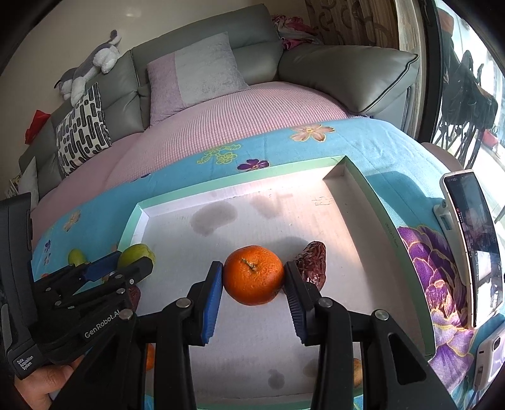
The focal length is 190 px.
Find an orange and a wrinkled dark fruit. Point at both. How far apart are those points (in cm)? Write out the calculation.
Orange: at (253, 272), depth ≈ 10.6 cm
Wrinkled dark fruit: at (311, 262), depth ≈ 14.1 cm
Offset across the image ≈ 4.5 cm
Depth offset = 14.1 - 10.6 = 3.5 cm
Distance = √(offset across the image² + depth offset²) = √(4.5² + 3.5²) = 5.7 cm
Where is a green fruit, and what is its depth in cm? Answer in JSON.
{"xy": [132, 254], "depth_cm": 17.4}
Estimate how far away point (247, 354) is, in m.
0.128
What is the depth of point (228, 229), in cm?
21.6
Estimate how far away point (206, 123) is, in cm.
44.4
